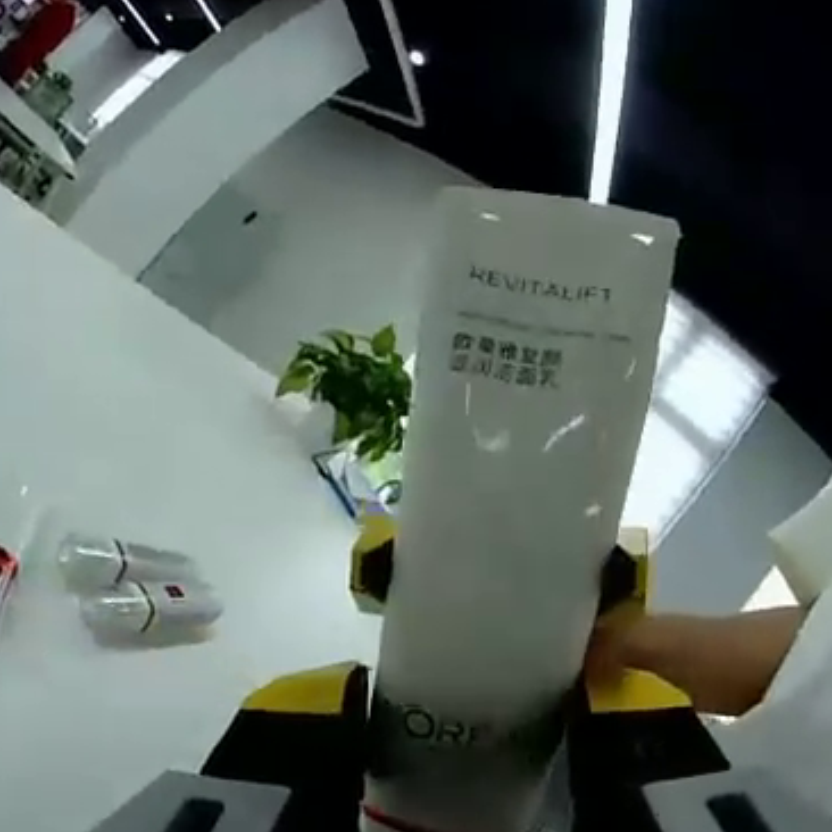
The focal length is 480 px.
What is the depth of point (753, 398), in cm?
275.0
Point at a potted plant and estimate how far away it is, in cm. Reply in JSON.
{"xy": [351, 371], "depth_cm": 115.4}
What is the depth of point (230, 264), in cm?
294.5
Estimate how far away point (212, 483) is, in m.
0.562
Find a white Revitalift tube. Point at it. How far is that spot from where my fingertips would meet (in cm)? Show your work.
Where the fingertips would meet: pixel (451, 630), depth ≈ 12.4 cm
White Revitalift tube: pixel (546, 285), depth ≈ 7.6 cm
Ahead = object depth - fingertip depth = 7.6 - 12.4 = -4.8 cm
Right of the fingertips ≈ 1.7 cm
Down from the fingertips ≈ -7.7 cm
Straight-line distance = √(ahead² + right² + down²) = √((-4.8)² + 1.7² + (-7.7)²) = 9.2 cm
